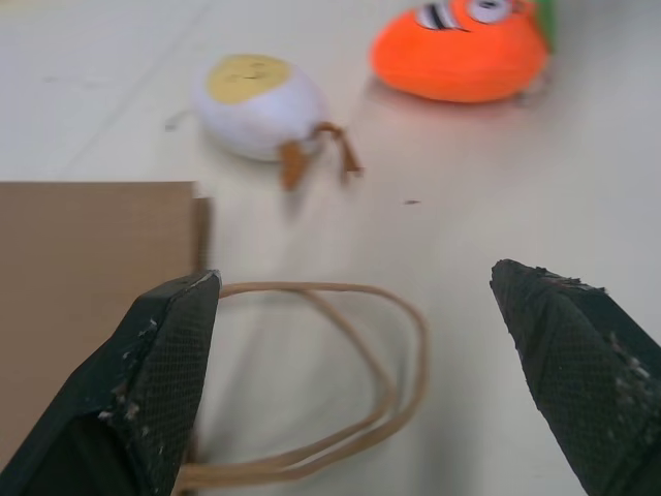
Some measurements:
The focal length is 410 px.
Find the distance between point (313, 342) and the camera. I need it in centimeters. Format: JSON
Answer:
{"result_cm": 18.4}
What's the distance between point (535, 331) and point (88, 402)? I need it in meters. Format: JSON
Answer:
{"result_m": 0.080}
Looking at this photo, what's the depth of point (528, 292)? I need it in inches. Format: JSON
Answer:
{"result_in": 3.4}
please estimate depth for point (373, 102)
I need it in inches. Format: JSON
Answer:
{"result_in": 9.9}
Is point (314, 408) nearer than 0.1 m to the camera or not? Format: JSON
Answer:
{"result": false}
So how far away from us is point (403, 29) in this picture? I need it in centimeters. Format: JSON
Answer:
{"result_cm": 23.7}
